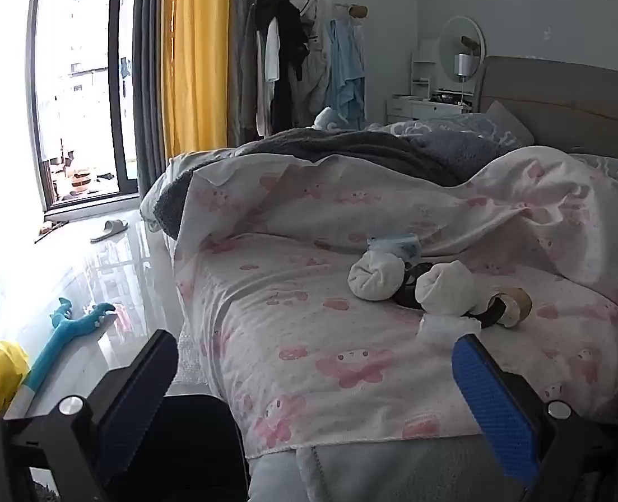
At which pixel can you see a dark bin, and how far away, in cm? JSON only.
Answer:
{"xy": [187, 472], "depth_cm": 51.7}

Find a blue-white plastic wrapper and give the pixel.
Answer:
(397,248)

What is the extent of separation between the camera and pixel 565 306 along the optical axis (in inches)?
13.88

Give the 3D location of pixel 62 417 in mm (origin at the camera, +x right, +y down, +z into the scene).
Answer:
(-62, 42, 63)

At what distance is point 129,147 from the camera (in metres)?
2.07

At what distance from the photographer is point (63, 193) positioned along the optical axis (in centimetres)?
232.1

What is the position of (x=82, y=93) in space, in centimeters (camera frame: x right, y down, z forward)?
(-168.6, -114.8, 195.3)

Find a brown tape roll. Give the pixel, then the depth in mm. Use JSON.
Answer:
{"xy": [517, 307], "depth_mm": 313}

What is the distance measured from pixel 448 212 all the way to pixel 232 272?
33.7 centimetres

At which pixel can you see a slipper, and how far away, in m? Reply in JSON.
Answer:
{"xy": [108, 229], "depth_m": 1.695}

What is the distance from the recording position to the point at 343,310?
37.8 cm

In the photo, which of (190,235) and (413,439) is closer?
(413,439)

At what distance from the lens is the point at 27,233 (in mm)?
1501

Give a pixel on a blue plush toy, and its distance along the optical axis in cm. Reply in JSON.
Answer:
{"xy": [64, 338], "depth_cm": 88.3}

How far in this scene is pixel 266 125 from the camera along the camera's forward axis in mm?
1961

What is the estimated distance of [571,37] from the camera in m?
1.37

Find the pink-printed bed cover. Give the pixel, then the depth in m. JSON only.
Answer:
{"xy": [316, 315], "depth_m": 0.370}

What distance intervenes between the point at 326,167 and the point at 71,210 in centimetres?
210.2

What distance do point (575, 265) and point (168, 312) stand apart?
1130 mm

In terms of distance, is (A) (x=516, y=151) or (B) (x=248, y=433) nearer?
(B) (x=248, y=433)

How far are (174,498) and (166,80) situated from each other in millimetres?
1989

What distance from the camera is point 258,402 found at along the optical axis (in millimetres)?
314

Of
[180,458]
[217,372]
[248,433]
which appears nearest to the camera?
[248,433]
